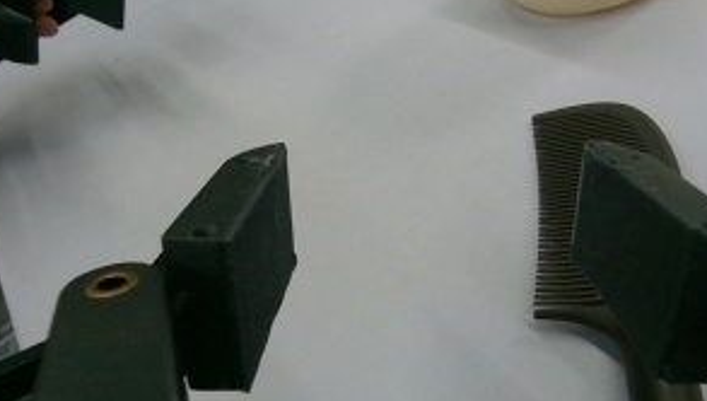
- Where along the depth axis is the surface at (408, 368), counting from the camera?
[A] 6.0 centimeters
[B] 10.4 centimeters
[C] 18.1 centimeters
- C
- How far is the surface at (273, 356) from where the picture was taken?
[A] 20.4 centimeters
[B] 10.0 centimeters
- A
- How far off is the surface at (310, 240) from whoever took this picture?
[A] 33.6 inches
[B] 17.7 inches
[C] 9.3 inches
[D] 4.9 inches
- C
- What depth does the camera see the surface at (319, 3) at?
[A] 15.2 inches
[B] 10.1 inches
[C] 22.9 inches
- A
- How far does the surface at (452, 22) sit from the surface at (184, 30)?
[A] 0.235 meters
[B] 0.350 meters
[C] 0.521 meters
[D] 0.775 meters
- A
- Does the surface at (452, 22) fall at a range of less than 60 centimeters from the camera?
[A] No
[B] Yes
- B
